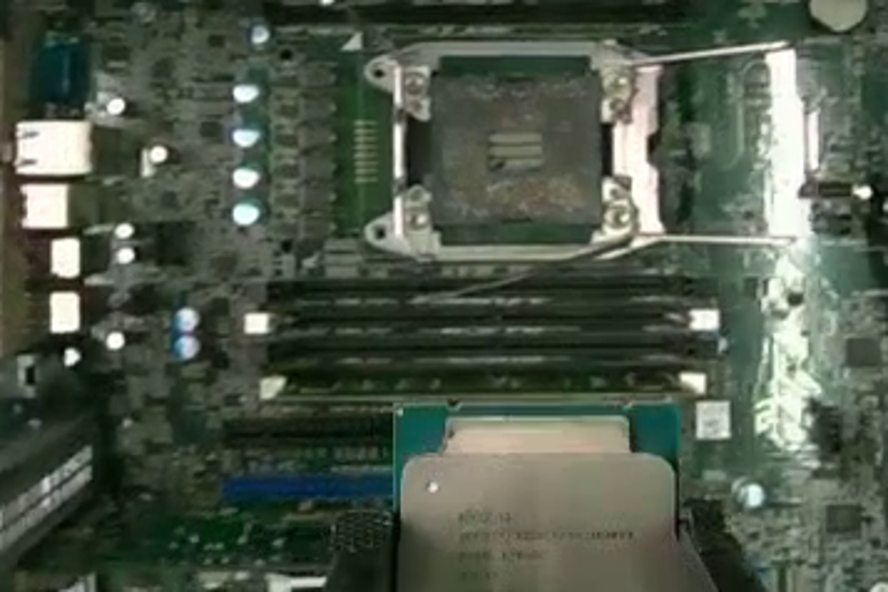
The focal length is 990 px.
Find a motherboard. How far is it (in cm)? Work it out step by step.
Location: (486, 148)
Edges: (34, 269), (874, 275)
Span in the image = √((874 − 34)² + (275 − 269)²) = 840 px
True span ≈ 28.7 cm
Distance from the camera = focal length × true span / span in the image = 990 × 28.7 / 840 = 33.8 cm
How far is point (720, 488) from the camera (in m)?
0.345
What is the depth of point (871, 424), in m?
0.347
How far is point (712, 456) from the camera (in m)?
0.345
